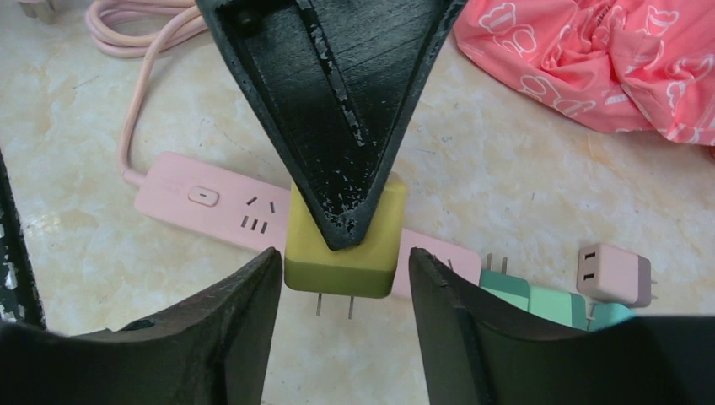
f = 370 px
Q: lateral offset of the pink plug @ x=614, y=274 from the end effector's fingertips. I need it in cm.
Roughly 20.4 centimeters to the right.
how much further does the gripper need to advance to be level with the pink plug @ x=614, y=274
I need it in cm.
5.9 centimeters along the approach axis.
